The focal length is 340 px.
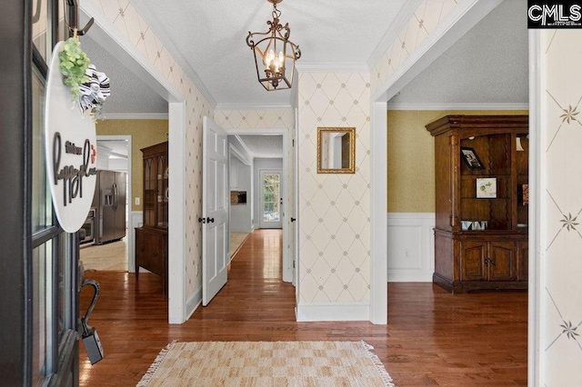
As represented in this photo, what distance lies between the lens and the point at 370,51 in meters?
2.88

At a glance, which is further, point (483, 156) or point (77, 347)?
point (483, 156)

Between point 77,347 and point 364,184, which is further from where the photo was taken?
point 364,184

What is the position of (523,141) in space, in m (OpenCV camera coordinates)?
(2.87, -0.65, 4.18)

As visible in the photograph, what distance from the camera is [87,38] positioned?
8.24ft

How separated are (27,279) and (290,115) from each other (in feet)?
14.1

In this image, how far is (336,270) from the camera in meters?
3.15

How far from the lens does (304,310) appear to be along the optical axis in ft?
10.3

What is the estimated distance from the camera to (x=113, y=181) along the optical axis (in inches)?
316

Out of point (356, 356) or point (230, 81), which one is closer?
point (356, 356)

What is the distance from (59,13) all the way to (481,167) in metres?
4.54

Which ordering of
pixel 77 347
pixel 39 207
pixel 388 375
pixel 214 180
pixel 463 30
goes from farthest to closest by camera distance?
1. pixel 214 180
2. pixel 388 375
3. pixel 463 30
4. pixel 77 347
5. pixel 39 207

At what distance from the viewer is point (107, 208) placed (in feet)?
25.3

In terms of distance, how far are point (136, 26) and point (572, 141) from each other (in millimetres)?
2316

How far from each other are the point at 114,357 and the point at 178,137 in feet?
6.00

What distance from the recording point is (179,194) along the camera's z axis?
122 inches

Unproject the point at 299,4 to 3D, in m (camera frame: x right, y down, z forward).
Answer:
(0.06, -1.21, 2.18)

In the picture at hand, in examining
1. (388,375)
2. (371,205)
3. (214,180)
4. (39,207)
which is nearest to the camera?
(39,207)

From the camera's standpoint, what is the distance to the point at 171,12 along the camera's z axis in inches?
88.8

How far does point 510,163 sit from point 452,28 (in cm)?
295

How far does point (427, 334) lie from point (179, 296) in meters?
2.18

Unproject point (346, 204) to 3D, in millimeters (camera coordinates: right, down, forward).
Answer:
(513, 106, 3160)

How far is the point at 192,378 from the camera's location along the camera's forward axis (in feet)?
7.14
